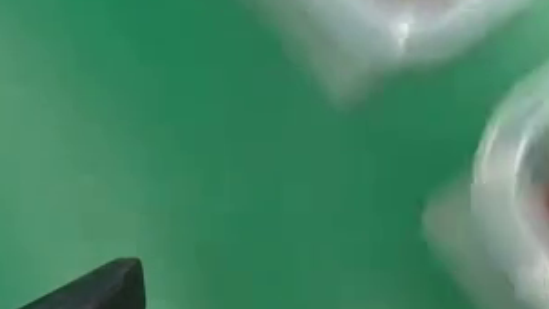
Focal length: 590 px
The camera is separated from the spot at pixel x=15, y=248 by 31.3 centimeters.
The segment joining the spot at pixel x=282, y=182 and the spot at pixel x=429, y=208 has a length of 8.4 centimeters.
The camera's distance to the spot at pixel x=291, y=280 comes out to 31.5 centimeters.
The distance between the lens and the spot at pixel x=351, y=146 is 33.2 centimeters.
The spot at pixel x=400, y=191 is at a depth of 32.8 centimeters.
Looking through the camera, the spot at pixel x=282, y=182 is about 32.6 centimeters away.
